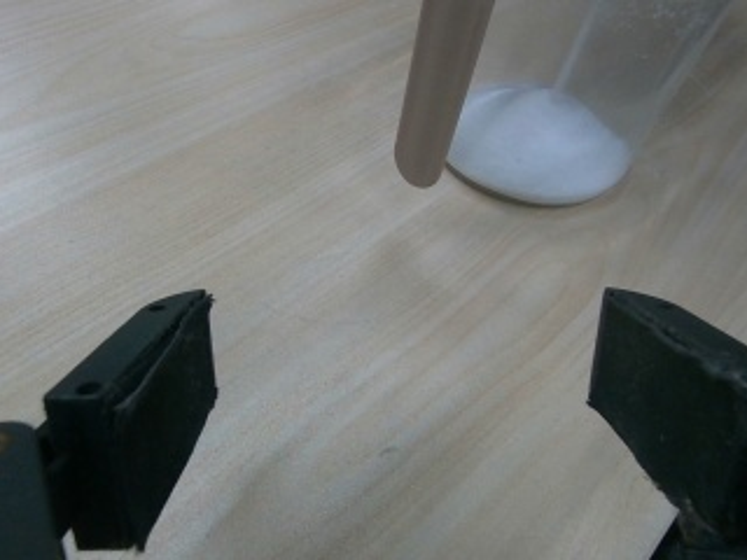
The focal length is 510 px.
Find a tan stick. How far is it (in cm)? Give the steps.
Location: (435, 87)
Edges: (410, 80), (466, 97)
Span in the image = √((466 − 410)² + (97 − 80)²) = 59 px
True span ≈ 1.5 cm
Distance = focal length × true span ÷ span in the image = 510 × 1.5 ÷ 59 = 13.0 cm
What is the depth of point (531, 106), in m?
0.155
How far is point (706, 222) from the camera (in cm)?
18.7
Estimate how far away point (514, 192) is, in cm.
18.0
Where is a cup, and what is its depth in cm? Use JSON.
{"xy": [619, 71], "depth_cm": 14.2}
